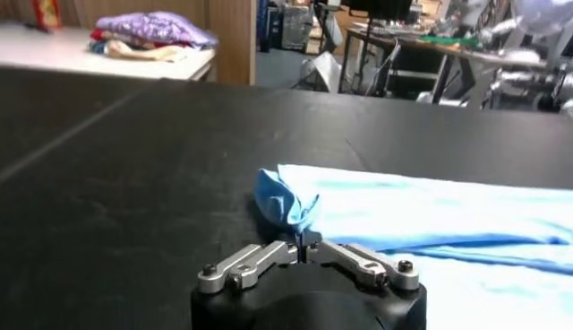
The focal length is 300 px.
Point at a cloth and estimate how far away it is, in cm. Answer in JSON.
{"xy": [159, 27], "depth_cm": 71.6}
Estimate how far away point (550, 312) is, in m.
0.220
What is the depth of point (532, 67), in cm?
147.4
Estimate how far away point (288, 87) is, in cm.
353.4
